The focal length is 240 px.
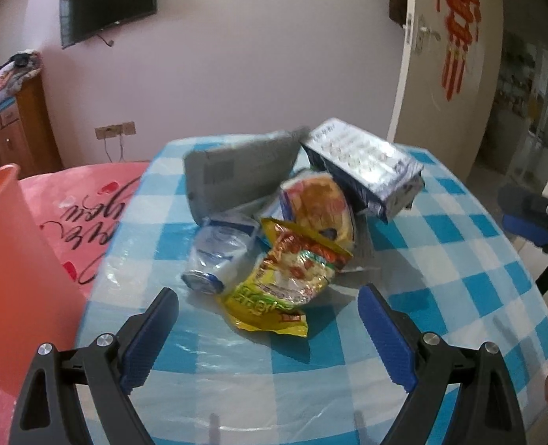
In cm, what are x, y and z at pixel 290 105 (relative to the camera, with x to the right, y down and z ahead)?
(10.2, -69.3, 132.2)

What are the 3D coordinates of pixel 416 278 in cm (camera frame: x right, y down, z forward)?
(15.2, 5.9, 22.0)

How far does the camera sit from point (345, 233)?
208 mm

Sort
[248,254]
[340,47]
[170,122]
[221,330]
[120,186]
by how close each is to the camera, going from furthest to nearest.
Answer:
[170,122]
[340,47]
[120,186]
[248,254]
[221,330]

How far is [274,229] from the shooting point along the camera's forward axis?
0.202 meters

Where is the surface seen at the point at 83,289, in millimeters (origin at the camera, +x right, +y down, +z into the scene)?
(-311, 109, 295)

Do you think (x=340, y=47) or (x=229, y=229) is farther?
(x=340, y=47)

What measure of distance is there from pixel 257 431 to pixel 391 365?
0.379ft

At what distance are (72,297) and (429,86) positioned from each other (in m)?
1.432

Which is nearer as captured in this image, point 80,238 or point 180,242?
point 180,242

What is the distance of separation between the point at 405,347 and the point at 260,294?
12.4 centimetres

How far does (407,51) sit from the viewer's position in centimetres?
75.5

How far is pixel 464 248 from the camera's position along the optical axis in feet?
0.831

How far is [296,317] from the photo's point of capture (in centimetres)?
17.0

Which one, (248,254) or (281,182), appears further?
(281,182)

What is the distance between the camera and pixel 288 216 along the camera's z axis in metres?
0.213

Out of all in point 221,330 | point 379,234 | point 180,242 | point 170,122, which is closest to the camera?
point 221,330

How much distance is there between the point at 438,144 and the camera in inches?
45.36

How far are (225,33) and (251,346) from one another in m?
1.423

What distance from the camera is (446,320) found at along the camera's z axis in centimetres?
18.0

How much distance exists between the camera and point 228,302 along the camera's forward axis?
0.178 meters

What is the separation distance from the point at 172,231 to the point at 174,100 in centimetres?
133.0

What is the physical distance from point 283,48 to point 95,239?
1.284 m
